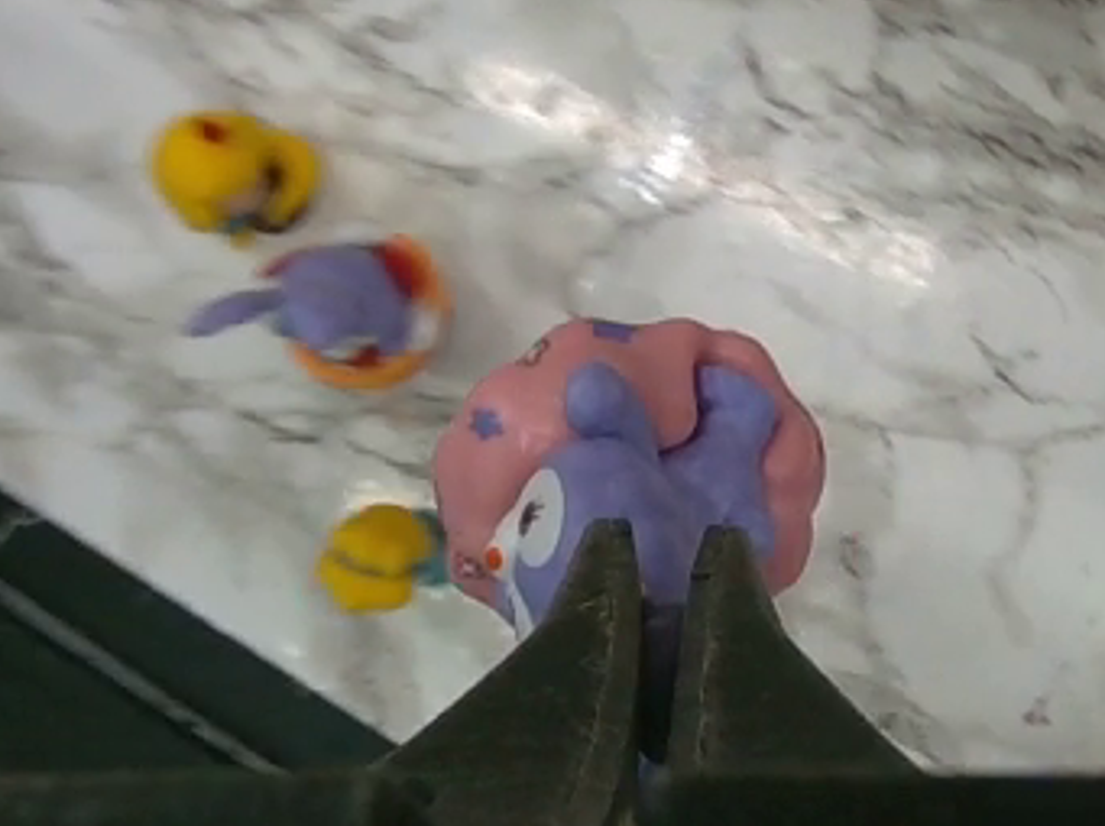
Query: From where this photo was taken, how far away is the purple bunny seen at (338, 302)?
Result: Its depth is about 33.8 cm.
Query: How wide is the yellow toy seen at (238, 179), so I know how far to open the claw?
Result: I'd estimate 5.1 cm.
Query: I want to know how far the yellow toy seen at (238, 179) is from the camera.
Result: I'd say 37.7 cm.
